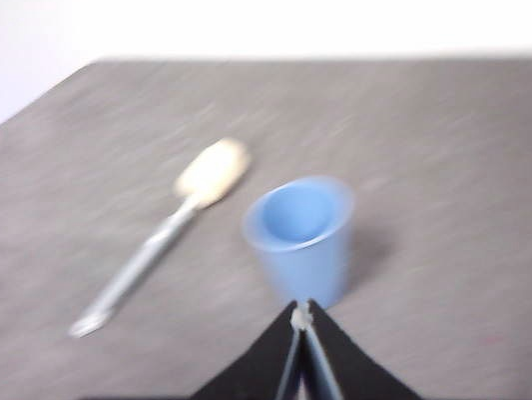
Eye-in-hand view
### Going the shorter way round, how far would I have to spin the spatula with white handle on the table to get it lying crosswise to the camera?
55°.

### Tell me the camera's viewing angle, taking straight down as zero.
51°.

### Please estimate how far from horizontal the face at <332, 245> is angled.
82°.

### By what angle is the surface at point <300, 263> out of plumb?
6°.

